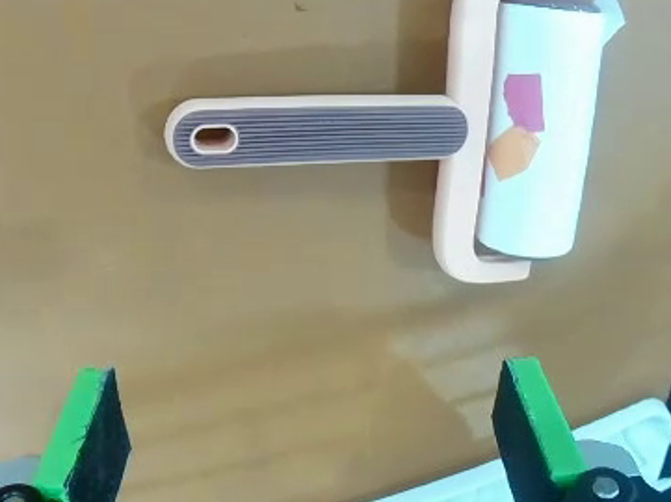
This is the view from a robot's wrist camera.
I want to know how far the spot at pixel 309,134 is from the spot at pixel 565,129. Answer in cm. 10.7 cm
Where in the image can you see a roller? If it isn't there, say absent. 450,131
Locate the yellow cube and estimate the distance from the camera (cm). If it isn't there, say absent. absent
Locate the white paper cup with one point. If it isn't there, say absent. absent
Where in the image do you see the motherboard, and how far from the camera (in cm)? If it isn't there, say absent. absent
